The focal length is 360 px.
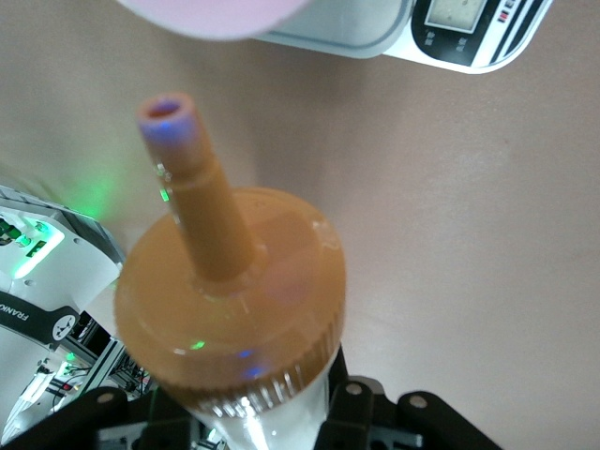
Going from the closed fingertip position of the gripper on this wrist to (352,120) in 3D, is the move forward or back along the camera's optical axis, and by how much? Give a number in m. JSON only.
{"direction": "forward", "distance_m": 0.075}

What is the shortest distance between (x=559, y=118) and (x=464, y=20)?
0.085m

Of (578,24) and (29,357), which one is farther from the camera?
(29,357)

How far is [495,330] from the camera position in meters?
0.382

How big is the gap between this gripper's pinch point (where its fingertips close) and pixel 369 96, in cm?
16.0

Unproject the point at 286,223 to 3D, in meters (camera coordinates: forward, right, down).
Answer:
(0.095, -0.004, -0.001)

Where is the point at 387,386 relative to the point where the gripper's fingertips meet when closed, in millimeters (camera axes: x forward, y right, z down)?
(469, 161, 221)

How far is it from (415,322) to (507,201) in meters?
0.218

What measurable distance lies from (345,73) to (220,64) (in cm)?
8.4

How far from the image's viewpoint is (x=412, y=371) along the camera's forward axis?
54.4cm

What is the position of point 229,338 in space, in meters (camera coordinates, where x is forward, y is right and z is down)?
(0.077, -0.016, 0.024)

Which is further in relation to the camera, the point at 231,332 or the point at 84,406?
the point at 84,406

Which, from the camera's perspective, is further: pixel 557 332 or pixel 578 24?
pixel 557 332

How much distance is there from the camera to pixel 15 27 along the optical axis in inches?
10.59

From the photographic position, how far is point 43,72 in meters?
0.297

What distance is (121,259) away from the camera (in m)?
0.574

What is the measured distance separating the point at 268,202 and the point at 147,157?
0.934 ft

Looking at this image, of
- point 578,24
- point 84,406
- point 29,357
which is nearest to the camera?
point 84,406

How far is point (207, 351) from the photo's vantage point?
0.076m

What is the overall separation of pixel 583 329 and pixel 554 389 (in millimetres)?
162

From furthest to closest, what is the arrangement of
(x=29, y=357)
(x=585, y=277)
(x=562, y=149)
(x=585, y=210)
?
1. (x=29, y=357)
2. (x=585, y=277)
3. (x=585, y=210)
4. (x=562, y=149)

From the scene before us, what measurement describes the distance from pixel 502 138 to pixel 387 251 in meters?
0.149

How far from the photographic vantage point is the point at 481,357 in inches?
17.28

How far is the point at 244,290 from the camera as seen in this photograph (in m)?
0.083

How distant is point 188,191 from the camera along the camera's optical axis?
7.0cm

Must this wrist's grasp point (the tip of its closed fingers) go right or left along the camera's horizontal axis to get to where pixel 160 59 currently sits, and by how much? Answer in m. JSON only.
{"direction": "left", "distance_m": 0.087}

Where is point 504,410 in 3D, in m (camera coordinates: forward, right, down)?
(0.547, 0.308, 0.280)
